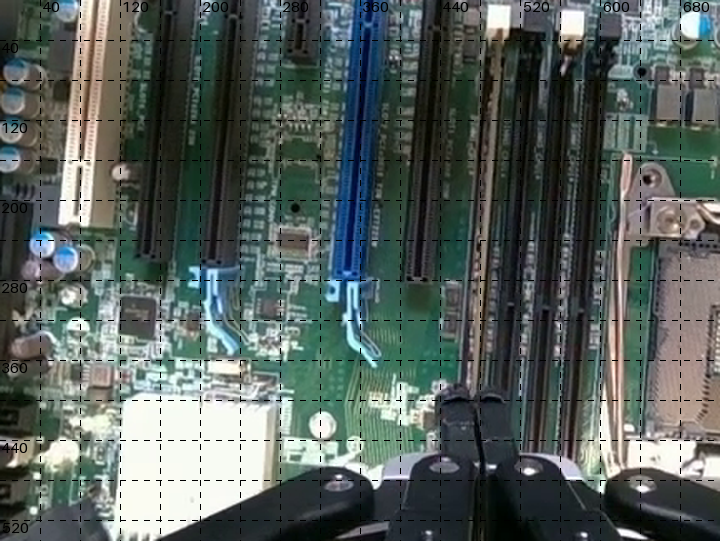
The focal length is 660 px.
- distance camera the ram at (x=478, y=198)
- Around 19.4 cm
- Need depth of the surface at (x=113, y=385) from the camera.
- Around 21.4 cm
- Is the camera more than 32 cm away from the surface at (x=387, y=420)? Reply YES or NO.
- NO
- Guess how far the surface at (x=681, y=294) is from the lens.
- Around 18.6 cm
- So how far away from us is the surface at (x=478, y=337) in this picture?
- Around 19.6 cm
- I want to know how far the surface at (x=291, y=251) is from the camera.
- Around 20.5 cm
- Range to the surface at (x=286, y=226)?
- Around 20.6 cm
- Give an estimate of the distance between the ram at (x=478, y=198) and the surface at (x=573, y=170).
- Around 3.0 cm
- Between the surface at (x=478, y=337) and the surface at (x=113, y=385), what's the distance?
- Around 11.5 cm
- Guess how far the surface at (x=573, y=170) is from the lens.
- Around 19.1 cm
